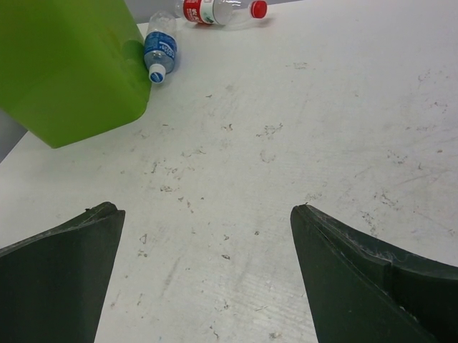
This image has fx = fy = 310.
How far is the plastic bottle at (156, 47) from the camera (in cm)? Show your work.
Physical size: about 6.4 cm
Endpoints: (144, 47), (176, 47)
Size in pixels = 176 - 144 = 32 px
Distance = focal length * physical size / size in pixels = 310 * 6.4 / 32 = 62.0 cm
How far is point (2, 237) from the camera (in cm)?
52.8
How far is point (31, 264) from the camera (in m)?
0.076
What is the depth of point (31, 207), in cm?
54.8
